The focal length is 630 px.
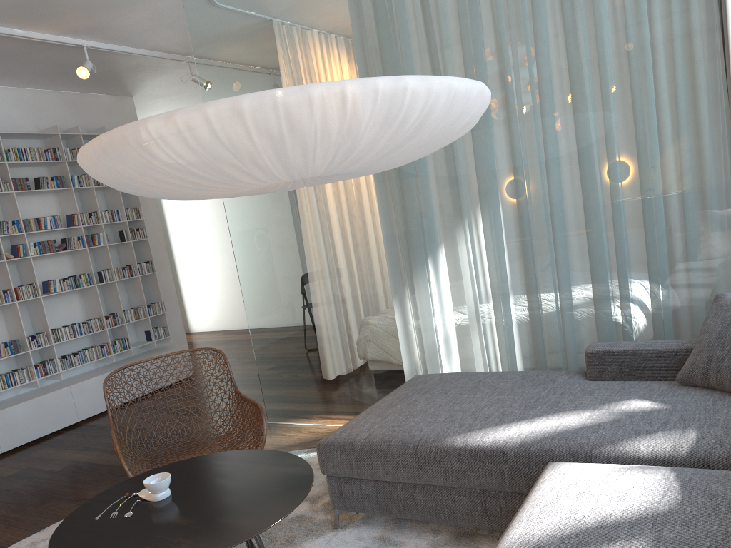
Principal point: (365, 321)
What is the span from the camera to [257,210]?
398 cm

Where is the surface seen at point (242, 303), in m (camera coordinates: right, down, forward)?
(-1.70, -0.25, 8.69)

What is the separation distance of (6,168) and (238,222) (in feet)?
7.29

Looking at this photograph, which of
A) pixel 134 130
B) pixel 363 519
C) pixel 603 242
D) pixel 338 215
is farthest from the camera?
pixel 338 215

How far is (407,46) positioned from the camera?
3226 mm

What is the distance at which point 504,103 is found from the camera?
10.00 feet

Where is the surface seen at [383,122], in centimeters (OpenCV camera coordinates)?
(5, -56, 178)

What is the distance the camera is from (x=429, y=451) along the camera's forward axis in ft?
7.76

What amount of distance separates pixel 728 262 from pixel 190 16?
3.32 m

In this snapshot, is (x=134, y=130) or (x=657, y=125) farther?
(x=657, y=125)

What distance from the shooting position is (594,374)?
2.77m

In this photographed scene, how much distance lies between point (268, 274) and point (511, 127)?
1774mm

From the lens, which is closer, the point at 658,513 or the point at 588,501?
the point at 658,513

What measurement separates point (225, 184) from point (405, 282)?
5.57 ft

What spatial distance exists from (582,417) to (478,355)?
1.14 metres

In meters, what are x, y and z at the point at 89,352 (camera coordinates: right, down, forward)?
(-2.38, 0.27, 5.45)

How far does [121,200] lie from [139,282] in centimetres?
76

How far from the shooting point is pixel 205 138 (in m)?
1.68

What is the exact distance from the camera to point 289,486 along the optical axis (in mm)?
2059

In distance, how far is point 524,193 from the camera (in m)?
3.10

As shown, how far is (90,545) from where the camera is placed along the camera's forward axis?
1881mm

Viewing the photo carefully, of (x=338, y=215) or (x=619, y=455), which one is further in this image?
(x=338, y=215)

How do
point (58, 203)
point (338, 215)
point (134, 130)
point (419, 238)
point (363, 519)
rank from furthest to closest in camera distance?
1. point (58, 203)
2. point (338, 215)
3. point (419, 238)
4. point (363, 519)
5. point (134, 130)
